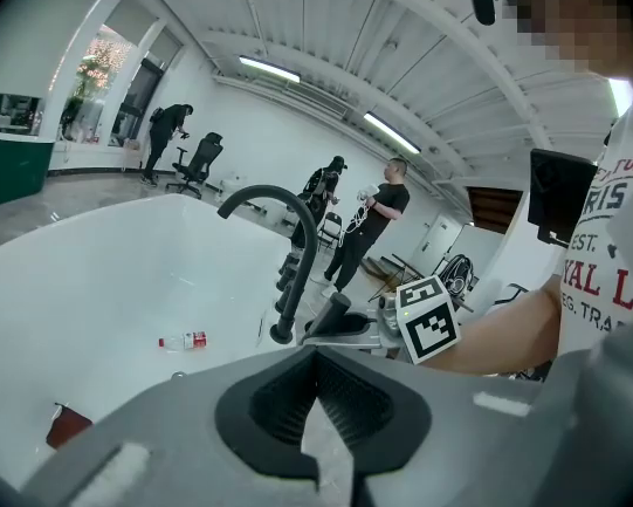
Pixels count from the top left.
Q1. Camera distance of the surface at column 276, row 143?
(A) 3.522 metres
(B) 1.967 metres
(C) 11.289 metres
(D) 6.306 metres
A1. A

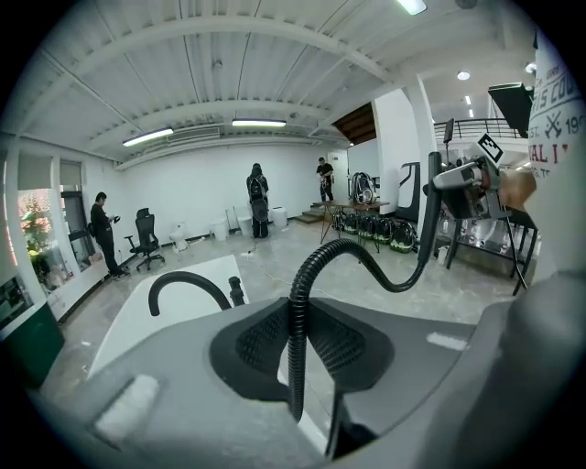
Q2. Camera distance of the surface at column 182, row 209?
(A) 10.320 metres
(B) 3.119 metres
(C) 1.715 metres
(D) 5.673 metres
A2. B

